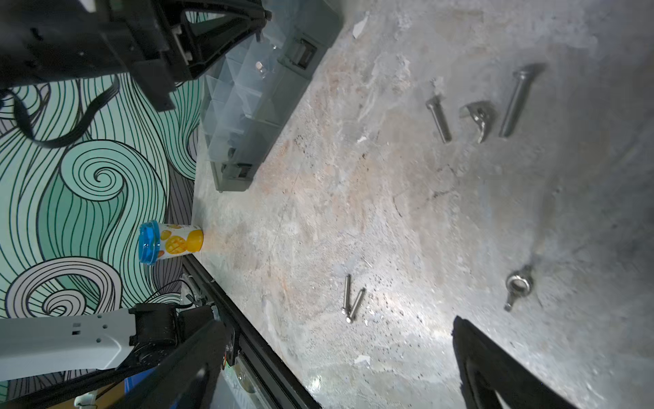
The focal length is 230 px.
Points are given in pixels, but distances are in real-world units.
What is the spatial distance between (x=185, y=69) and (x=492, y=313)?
10.74 inches

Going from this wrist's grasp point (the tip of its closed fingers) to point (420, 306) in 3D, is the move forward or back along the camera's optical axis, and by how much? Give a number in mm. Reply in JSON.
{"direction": "forward", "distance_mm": 92}

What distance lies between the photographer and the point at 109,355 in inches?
13.17

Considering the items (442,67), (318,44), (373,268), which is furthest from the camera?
(318,44)

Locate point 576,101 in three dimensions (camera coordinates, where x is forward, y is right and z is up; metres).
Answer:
(0.129, 0.138, 0.053)

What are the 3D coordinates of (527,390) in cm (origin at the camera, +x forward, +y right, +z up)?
(6.2, 5.3, -4.7)

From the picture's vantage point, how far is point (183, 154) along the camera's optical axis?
671mm

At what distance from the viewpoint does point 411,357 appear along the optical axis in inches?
7.49

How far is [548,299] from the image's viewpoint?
5.29 inches

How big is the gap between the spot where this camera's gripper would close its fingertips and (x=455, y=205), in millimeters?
128

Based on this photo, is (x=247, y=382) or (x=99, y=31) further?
(x=247, y=382)

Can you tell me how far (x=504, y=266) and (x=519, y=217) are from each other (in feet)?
0.100

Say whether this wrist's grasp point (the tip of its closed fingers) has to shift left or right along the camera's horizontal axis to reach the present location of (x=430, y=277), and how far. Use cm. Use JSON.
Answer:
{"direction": "right", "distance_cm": 7.8}

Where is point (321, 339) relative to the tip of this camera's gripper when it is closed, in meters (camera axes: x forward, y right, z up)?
(0.172, -0.013, -0.098)

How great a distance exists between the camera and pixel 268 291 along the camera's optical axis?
0.351 metres

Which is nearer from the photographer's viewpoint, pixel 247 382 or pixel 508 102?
pixel 508 102

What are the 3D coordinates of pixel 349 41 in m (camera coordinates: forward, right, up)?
(0.251, 0.019, 0.165)

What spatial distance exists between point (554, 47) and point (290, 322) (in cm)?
34.9

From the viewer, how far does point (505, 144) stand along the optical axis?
0.151 meters

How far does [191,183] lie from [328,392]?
65.7 cm

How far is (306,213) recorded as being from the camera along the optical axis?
294 mm

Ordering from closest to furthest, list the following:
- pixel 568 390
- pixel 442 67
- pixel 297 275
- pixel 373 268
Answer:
1. pixel 568 390
2. pixel 442 67
3. pixel 373 268
4. pixel 297 275

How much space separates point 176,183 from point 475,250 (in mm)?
758

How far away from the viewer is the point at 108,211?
0.579 m

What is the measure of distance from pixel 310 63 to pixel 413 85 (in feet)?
0.462

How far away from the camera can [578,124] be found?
12.8cm

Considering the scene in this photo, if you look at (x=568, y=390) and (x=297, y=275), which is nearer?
(x=568, y=390)
